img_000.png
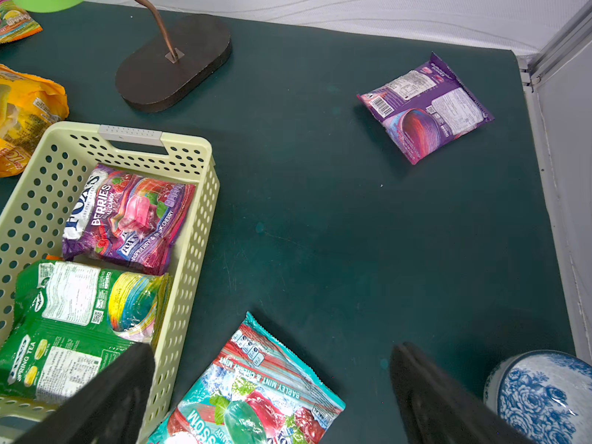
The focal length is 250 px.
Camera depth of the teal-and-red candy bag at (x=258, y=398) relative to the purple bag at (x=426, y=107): closer.
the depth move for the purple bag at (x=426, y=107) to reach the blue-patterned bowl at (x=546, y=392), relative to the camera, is closer
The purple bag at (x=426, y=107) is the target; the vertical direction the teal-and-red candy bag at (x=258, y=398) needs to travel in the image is up.
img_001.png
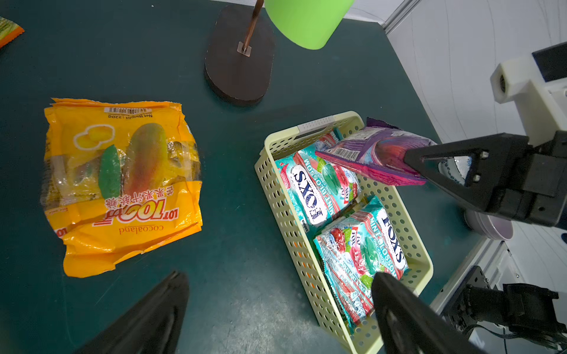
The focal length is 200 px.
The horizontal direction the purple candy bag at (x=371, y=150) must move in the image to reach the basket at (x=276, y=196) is left.
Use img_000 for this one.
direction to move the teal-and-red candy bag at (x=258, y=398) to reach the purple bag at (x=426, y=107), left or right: right
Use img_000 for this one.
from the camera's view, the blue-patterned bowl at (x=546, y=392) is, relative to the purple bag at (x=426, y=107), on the right.
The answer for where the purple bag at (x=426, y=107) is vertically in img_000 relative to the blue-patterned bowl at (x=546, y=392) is up.
